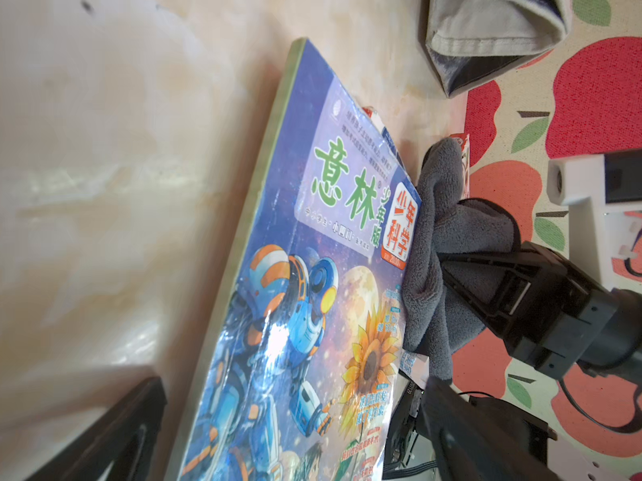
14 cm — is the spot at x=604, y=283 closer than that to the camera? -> No.
